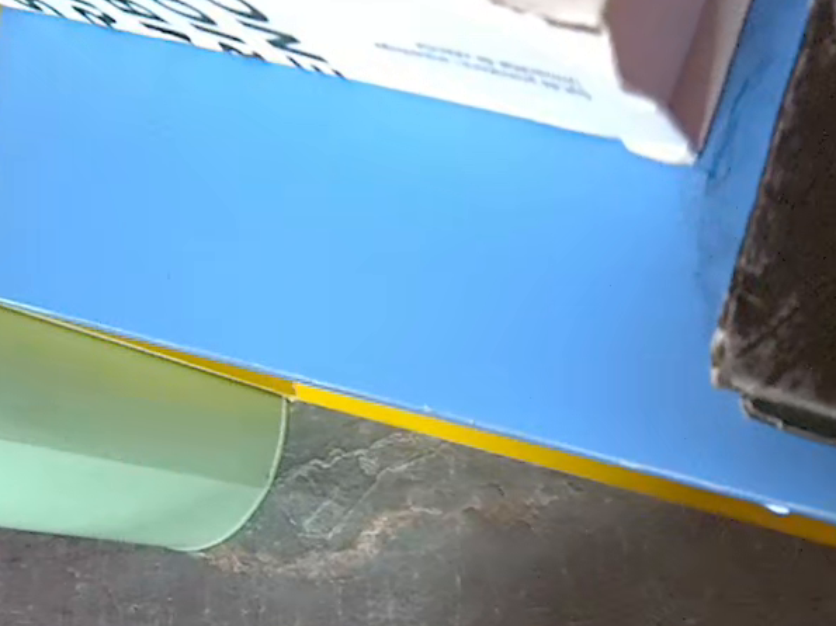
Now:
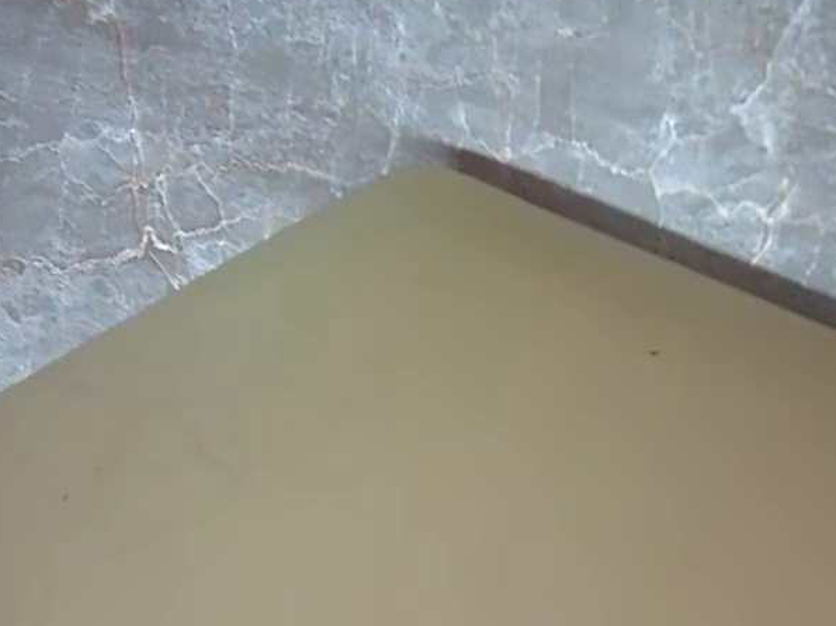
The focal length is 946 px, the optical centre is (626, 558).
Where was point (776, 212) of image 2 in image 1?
out of view
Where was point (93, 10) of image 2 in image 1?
out of view
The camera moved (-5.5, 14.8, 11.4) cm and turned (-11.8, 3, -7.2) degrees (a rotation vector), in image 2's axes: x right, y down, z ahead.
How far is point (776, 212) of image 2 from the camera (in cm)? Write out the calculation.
In image 1: out of view, so can't triangulate
Depth: about 21.9 cm
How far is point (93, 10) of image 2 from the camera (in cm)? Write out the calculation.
In image 1: out of view, so can't triangulate
Depth: about 29.2 cm
